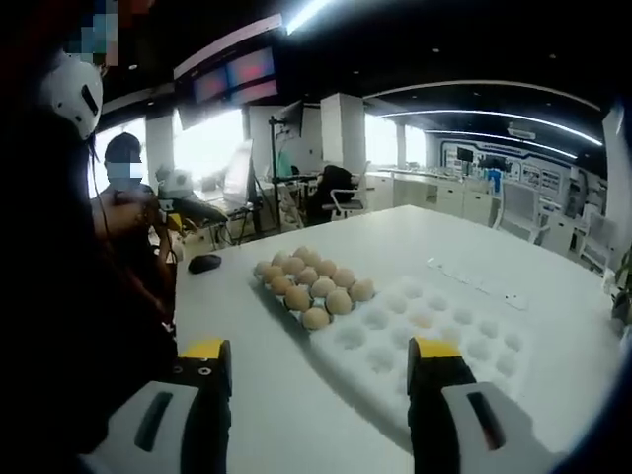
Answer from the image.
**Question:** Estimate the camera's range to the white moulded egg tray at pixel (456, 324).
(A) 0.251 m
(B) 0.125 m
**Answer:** (A)

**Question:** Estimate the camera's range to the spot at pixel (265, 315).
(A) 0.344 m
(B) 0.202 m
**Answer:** (A)

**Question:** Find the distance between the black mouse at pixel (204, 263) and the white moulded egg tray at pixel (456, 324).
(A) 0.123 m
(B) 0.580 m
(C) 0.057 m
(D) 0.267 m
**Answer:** (B)

